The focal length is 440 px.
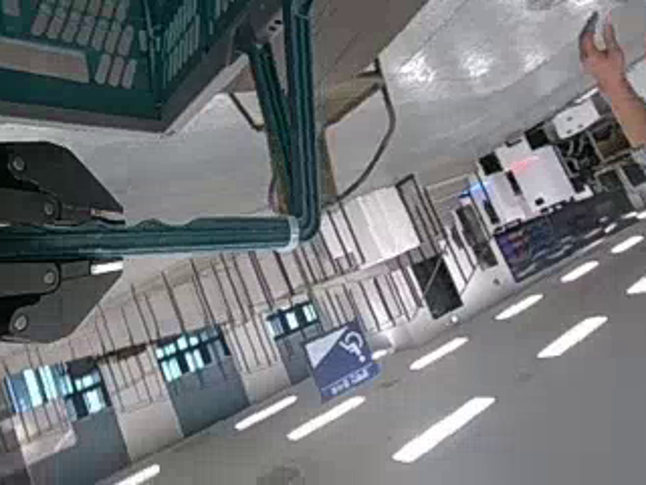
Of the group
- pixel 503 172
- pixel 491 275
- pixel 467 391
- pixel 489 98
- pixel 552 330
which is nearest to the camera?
pixel 489 98

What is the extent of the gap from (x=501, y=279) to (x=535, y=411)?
5.18 m

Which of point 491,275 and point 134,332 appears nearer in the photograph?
point 134,332

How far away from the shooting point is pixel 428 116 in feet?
13.05

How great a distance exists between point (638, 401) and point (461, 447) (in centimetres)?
134.5

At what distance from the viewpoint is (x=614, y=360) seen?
13.630 ft

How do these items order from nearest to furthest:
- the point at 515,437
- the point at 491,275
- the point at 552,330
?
the point at 515,437 → the point at 552,330 → the point at 491,275

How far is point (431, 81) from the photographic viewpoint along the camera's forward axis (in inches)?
126.80

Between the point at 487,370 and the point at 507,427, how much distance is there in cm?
153.4

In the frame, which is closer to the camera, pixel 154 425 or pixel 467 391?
pixel 467 391

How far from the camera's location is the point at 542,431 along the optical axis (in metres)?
3.45

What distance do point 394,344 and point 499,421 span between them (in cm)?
417.8

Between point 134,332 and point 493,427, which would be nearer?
point 493,427

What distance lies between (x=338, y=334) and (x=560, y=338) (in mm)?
2932

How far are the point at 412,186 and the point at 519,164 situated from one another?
1525 mm

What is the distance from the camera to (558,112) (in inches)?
223.76

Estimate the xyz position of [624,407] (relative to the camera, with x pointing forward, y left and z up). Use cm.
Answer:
(331.9, -221.9, -121.9)

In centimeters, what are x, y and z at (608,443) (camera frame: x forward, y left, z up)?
(296.2, -188.0, -133.2)

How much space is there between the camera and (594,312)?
19.039 feet

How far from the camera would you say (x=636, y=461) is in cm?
268.1

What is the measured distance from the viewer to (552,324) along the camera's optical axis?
235.48 inches

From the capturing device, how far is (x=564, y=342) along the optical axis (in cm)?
513.3

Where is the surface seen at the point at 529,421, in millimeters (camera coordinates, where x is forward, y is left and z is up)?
(3680, -1703, -1483)
